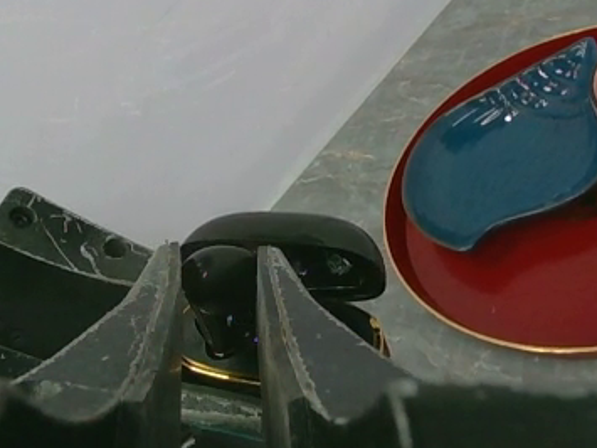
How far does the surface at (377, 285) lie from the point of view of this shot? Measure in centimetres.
15.9
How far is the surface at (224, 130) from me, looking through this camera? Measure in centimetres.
72.8
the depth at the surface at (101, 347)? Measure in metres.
0.089
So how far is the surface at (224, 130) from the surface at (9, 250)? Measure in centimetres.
54.4
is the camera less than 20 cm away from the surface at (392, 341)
No.
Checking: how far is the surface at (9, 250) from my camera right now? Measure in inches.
7.7
